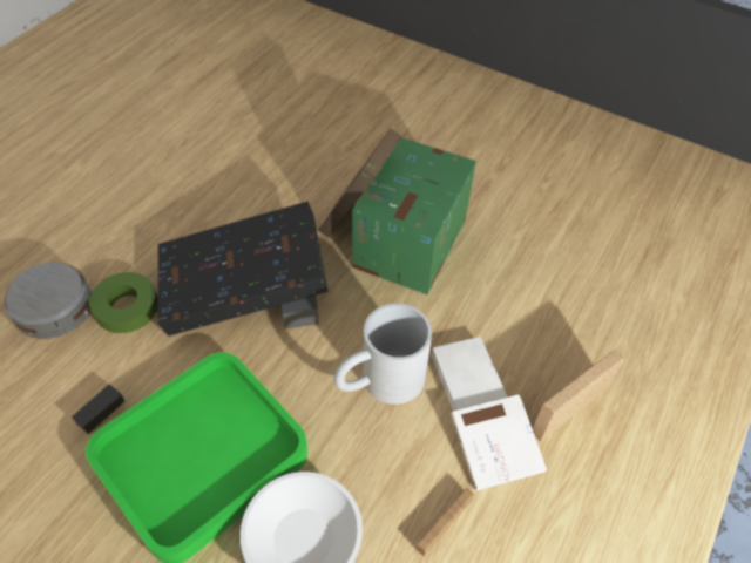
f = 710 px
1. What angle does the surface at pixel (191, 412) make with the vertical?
around 90 deg
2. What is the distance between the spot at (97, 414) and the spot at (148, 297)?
around 0.143 m
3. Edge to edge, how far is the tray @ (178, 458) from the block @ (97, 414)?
around 0.019 m
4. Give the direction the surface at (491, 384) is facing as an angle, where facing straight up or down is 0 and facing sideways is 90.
around 0 deg
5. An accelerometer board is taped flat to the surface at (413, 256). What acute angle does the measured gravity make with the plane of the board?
around 0 deg
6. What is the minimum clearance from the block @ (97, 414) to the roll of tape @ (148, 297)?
around 0.072 m
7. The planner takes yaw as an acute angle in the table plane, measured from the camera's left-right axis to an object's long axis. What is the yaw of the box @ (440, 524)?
around 48 deg
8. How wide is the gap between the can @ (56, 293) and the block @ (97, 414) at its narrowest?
around 0.093 m
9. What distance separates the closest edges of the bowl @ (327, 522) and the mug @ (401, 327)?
around 0.086 m
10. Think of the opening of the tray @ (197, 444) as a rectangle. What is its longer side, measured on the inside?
around 0.155 m
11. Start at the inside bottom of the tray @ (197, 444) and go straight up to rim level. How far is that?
around 0.019 m
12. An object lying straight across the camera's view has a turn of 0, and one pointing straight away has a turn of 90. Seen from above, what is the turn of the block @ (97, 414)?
around 53 deg
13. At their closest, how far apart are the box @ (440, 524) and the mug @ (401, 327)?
around 0.110 m
